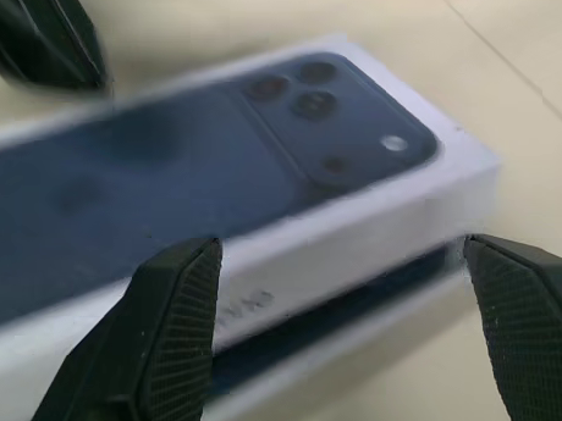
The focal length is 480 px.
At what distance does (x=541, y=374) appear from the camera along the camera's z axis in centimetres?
6.9

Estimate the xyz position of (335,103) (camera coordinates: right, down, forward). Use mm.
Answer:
(18, -35, 156)

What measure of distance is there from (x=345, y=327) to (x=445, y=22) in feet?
0.65

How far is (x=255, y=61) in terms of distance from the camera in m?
0.17

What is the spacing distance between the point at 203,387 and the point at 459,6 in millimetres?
263

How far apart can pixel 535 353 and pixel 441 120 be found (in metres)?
0.10

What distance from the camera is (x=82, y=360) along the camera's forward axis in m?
0.06

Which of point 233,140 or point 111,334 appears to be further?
point 233,140

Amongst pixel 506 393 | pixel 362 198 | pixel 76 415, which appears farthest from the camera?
pixel 362 198

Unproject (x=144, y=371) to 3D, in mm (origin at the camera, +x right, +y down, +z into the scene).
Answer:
(-17, 20, 61)

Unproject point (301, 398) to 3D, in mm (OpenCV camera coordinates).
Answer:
(5, 49, 126)

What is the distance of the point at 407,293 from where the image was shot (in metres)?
0.14

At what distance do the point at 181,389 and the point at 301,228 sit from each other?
0.06m

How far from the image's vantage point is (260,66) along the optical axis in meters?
0.17

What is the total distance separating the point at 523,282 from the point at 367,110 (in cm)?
9.2

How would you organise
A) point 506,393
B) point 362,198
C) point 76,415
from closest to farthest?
1. point 76,415
2. point 506,393
3. point 362,198

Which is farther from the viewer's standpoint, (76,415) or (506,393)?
(506,393)

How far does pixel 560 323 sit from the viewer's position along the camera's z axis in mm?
66

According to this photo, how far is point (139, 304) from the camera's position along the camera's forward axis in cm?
7.1

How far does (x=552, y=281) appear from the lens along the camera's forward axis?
0.232 ft

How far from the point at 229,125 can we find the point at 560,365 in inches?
4.36

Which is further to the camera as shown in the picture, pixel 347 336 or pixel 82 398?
pixel 347 336

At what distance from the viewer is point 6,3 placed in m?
0.12
